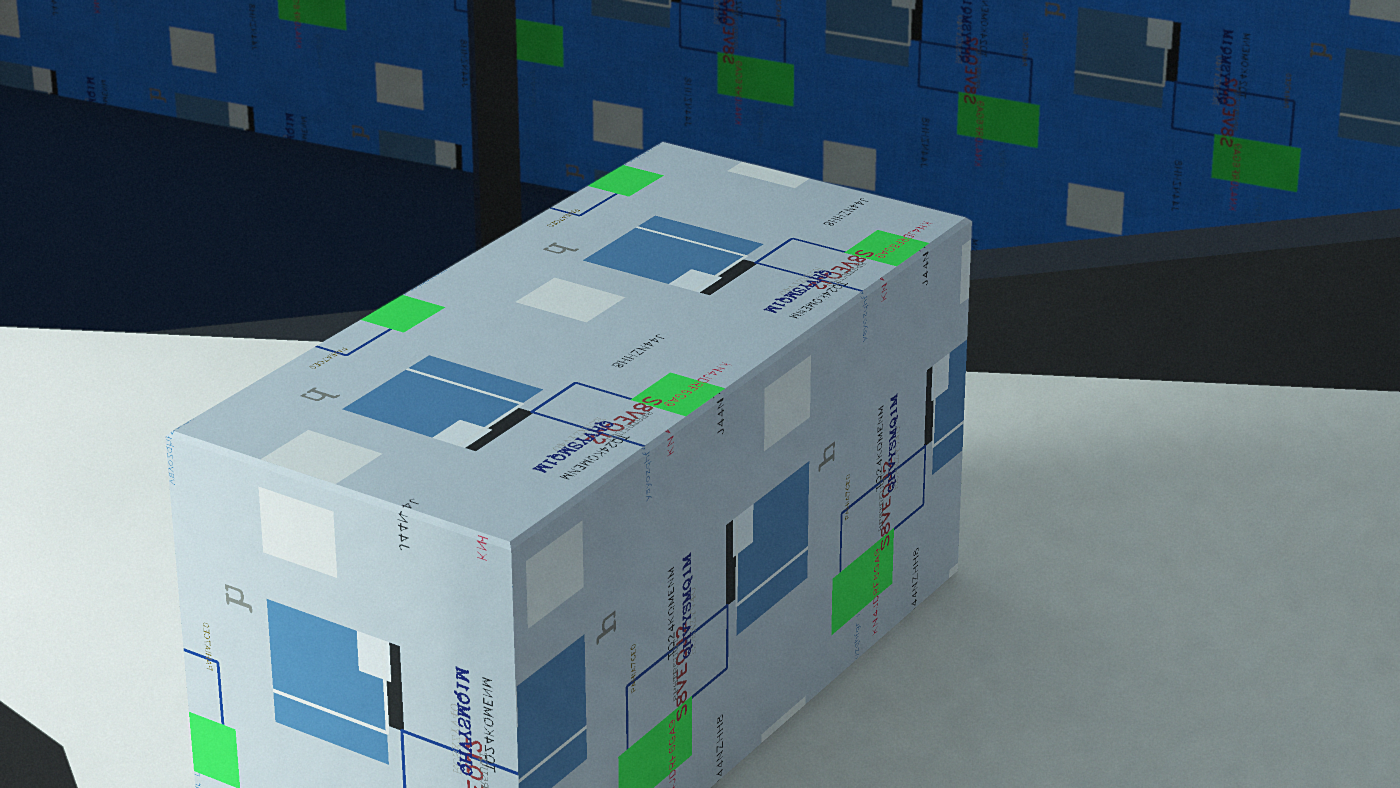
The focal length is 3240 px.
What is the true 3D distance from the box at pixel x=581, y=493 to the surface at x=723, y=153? about 3236 millimetres
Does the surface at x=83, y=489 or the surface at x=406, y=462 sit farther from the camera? the surface at x=83, y=489
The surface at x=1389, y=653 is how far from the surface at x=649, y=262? about 144 millimetres
